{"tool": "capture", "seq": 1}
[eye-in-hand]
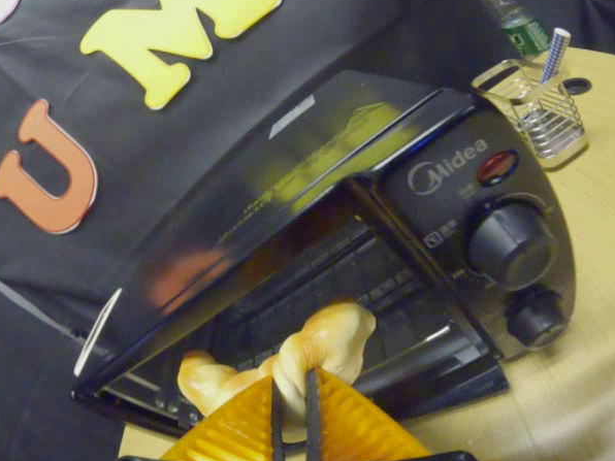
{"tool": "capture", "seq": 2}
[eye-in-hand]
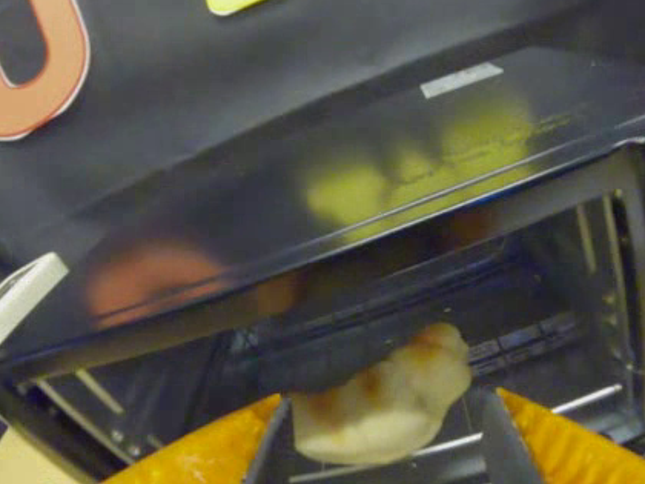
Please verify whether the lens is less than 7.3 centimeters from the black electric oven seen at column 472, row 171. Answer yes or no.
no
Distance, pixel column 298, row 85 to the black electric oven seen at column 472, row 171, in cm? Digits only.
49.8
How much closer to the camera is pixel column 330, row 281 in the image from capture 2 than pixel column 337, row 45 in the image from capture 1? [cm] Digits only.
36.2
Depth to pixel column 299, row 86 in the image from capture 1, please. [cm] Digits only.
54.9
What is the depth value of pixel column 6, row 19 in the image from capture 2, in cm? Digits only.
56.2
